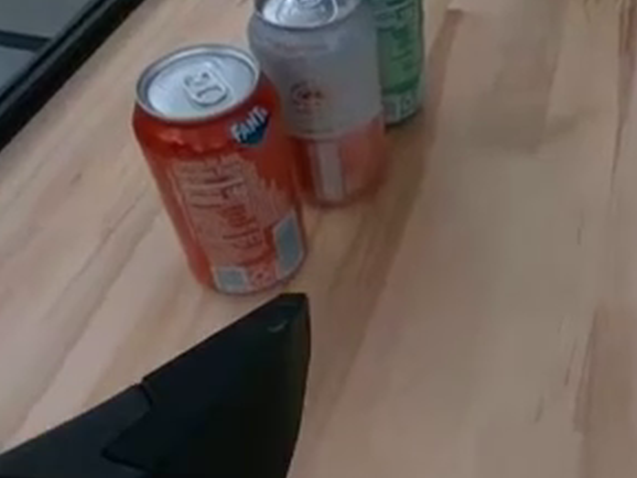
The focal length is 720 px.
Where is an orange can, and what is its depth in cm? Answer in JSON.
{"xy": [221, 168], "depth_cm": 30.7}
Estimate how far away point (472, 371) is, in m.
0.347
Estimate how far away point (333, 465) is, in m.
0.316
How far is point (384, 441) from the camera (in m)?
0.324
